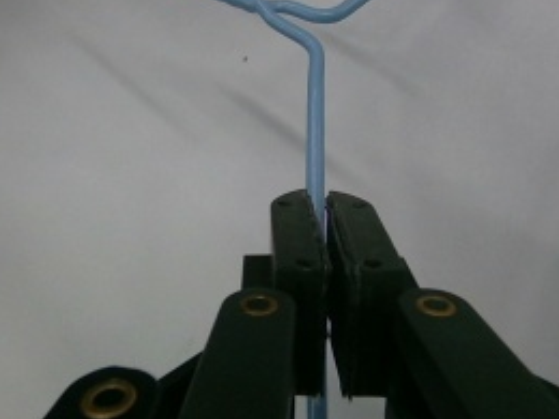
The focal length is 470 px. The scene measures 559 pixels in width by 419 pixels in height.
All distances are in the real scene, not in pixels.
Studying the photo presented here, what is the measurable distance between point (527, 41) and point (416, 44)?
0.038 m

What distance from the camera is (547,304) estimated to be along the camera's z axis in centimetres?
13.3

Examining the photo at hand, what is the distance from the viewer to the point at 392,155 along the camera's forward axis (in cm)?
15.8

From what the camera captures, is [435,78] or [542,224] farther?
[435,78]

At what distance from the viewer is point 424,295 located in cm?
7.3

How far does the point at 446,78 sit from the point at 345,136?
0.041 m

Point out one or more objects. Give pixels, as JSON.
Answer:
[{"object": "hanger", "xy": [317, 114]}]

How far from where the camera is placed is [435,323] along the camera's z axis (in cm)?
6.7

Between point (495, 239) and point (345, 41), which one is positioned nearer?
point (495, 239)

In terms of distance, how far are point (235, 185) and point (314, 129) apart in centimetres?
3.4

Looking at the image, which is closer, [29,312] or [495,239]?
[495,239]

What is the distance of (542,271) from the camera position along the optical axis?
13.6 cm

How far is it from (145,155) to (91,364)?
7.6cm

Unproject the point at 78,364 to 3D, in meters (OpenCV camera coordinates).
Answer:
(-0.066, 0.051, 0.154)

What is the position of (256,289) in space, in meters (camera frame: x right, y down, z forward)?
(-0.004, 0.013, 0.075)

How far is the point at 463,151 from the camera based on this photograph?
153 mm

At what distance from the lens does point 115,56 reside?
19.8 centimetres

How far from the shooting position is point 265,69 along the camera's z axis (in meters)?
0.180
